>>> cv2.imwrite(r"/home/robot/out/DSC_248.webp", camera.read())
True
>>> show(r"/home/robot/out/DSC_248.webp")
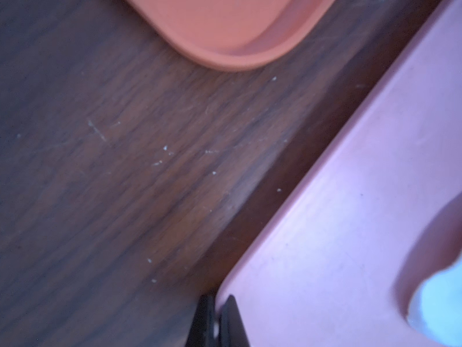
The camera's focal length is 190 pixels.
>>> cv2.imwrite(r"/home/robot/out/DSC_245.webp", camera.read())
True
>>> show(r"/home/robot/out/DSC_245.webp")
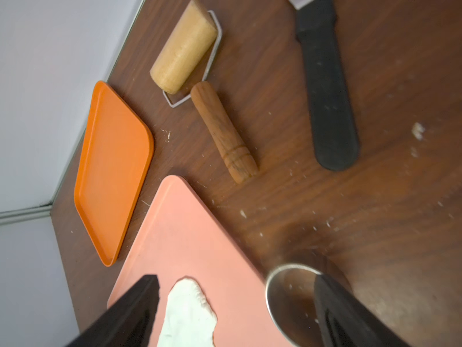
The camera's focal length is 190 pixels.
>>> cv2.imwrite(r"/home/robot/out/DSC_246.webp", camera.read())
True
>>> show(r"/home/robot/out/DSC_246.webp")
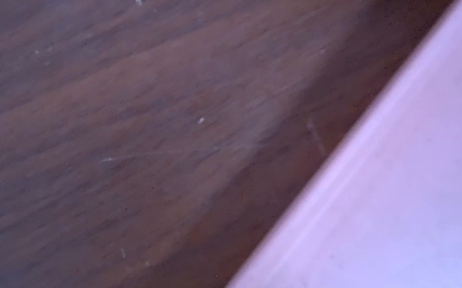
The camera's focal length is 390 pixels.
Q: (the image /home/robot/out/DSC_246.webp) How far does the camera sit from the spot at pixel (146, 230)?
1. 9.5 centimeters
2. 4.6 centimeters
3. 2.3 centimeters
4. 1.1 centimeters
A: 1.
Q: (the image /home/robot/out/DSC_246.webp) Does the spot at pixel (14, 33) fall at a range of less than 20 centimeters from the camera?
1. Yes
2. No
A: 1.
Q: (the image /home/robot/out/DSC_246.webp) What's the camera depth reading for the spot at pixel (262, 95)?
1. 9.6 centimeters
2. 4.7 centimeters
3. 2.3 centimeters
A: 1.
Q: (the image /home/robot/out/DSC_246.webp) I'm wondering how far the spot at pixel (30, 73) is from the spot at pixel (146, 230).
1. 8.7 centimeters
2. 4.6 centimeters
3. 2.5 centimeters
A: 2.
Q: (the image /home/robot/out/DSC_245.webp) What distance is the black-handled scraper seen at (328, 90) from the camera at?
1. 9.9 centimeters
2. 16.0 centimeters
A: 2.
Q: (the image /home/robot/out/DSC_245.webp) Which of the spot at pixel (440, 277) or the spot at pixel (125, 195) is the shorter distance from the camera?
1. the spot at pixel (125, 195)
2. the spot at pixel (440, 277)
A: 2.
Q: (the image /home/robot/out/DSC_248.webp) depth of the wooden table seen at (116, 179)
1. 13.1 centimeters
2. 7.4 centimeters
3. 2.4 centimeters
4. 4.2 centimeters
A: 2.
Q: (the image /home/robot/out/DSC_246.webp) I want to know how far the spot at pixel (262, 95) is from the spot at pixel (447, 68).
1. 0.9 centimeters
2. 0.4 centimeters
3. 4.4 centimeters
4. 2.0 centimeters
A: 3.
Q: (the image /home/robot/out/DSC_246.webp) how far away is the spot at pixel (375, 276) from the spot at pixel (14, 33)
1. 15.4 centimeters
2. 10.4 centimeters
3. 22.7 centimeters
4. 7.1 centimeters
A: 2.
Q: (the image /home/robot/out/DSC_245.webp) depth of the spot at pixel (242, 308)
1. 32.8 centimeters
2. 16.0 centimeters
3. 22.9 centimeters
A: 3.
